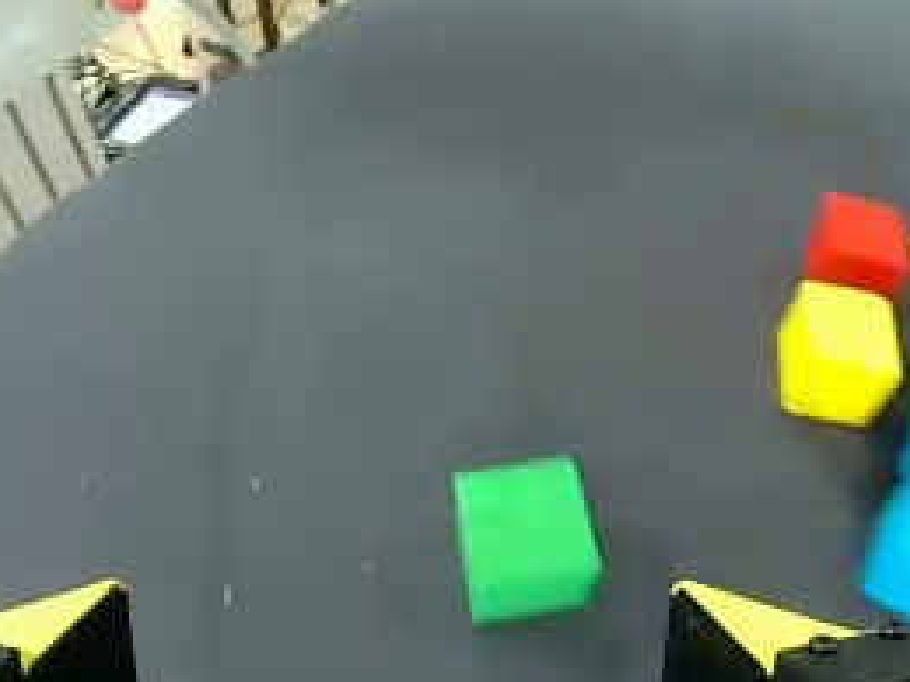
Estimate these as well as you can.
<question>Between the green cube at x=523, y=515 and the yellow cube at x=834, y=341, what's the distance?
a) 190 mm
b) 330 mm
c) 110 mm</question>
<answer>c)</answer>
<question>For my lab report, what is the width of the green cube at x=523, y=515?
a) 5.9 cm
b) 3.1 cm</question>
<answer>b)</answer>
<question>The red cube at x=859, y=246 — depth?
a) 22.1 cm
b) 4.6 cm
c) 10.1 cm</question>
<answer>a)</answer>
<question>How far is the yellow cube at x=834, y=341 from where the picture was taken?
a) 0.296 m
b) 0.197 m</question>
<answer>b)</answer>
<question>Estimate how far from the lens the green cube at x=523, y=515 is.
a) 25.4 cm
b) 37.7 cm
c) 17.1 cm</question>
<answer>c)</answer>
